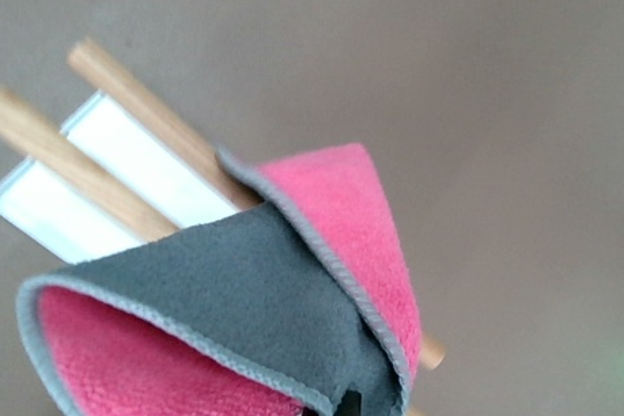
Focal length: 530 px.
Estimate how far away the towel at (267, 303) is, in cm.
17.0
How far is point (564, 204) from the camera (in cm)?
48.0
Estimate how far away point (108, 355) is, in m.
0.159
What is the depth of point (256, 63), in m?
0.362
